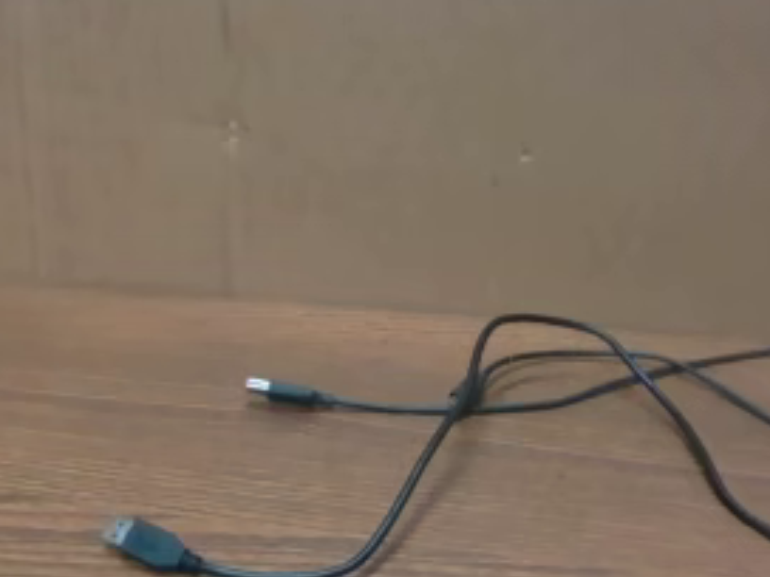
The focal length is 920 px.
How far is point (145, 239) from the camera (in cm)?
65.6
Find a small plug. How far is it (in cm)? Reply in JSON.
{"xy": [137, 535], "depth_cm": 39.6}
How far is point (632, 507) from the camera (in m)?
0.430
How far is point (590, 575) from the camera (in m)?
0.386
